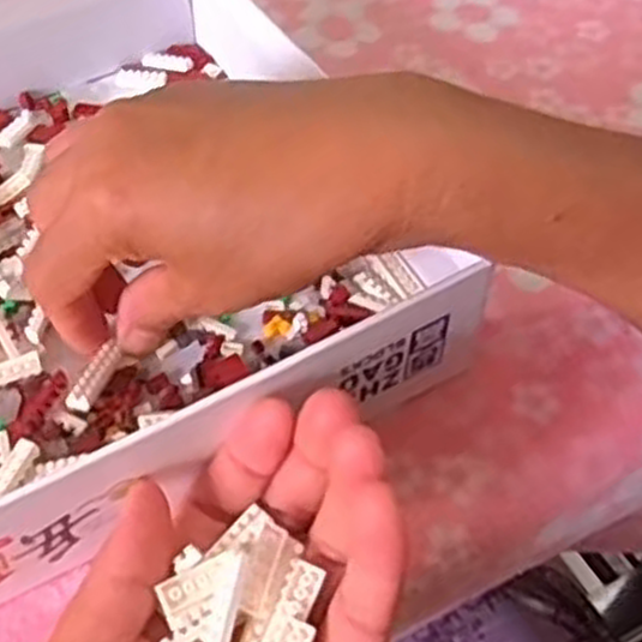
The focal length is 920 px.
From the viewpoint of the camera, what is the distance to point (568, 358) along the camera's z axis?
342 millimetres

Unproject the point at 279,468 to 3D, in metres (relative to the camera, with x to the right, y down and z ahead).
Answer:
(-0.012, 0.041, 0.269)

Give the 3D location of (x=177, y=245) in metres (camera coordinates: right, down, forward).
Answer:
(-0.041, -0.022, 0.259)

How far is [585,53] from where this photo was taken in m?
0.446

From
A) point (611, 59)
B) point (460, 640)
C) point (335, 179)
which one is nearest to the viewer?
point (335, 179)

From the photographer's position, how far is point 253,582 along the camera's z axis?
0.255m

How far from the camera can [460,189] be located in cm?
25.1

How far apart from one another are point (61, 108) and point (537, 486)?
25.8cm

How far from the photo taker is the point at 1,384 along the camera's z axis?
319 millimetres

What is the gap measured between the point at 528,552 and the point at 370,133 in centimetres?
16.0

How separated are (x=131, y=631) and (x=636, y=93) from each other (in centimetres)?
32.5

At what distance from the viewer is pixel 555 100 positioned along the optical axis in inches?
16.77

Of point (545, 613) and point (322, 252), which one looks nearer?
point (322, 252)

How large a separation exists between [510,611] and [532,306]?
23.6cm

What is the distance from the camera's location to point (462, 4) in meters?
0.469

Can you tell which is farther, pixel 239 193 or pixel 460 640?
pixel 460 640

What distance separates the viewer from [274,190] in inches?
9.81

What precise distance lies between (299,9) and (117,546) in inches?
12.46

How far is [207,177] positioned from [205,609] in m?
0.115

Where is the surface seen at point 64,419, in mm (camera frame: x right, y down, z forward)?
(-87, 33, 310)

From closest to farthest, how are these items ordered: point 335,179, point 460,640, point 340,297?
1. point 335,179
2. point 340,297
3. point 460,640

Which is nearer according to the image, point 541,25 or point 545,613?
point 541,25

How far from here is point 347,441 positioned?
24.1 cm
